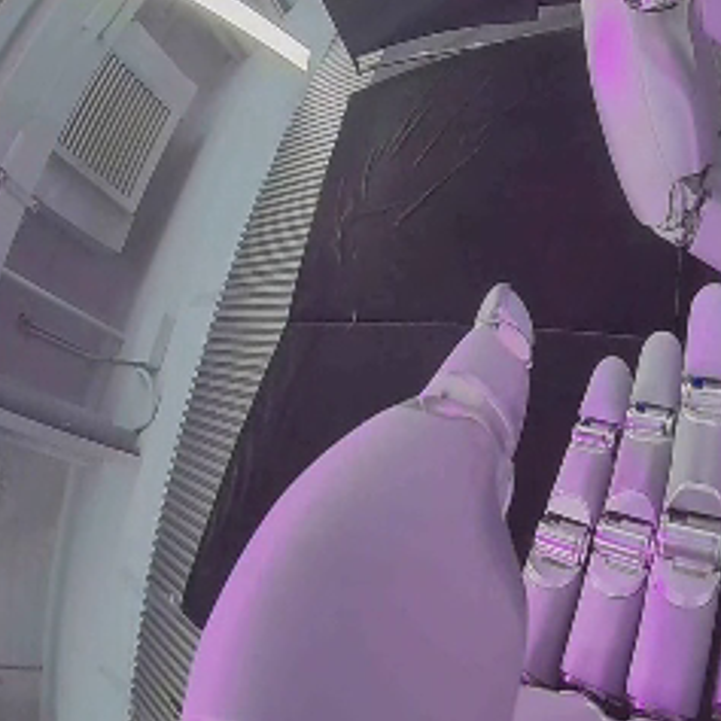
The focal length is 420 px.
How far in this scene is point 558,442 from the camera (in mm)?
607

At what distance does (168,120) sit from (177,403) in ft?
3.976

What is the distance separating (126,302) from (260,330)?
1096 millimetres

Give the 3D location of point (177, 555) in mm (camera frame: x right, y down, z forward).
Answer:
(-599, 460, 1219)

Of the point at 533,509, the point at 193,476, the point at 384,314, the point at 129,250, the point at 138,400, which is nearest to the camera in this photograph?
the point at 533,509

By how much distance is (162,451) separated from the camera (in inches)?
56.36

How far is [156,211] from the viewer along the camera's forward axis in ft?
6.597

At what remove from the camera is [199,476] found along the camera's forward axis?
1248 millimetres

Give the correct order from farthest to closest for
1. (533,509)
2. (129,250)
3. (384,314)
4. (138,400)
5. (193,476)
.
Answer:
(129,250) > (138,400) > (193,476) > (384,314) > (533,509)

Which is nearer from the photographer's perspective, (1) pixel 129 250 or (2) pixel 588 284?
(2) pixel 588 284

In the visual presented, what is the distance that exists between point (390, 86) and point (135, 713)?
1.881m

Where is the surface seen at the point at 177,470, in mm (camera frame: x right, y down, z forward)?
(-627, 271, 1349)

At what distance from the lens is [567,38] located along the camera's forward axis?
0.866 m

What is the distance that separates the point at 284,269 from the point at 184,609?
32.54 inches

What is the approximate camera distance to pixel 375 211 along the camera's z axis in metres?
1.066

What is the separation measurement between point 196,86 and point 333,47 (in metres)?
0.930

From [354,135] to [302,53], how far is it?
785mm

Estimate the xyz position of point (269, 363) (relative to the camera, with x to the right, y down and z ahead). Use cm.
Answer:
(-25.3, 0.4, 115.7)

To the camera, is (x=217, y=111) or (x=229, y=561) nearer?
(x=229, y=561)

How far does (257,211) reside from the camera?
4.952ft

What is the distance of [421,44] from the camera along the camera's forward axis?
4.022 feet

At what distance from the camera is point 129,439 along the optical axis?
1.626 metres
